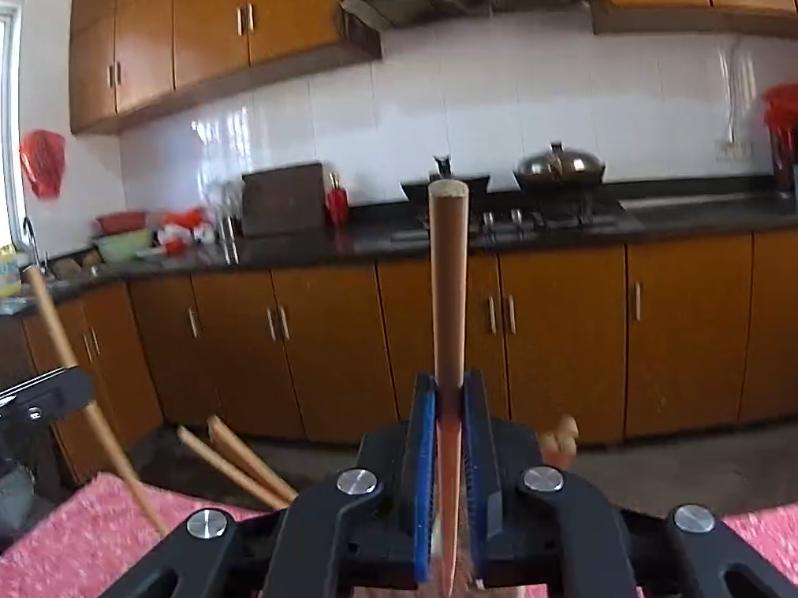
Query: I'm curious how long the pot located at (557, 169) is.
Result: Approximately 0.3 meters.
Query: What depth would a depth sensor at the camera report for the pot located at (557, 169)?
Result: The pot located at (557, 169) sits about 1.5 meters away.
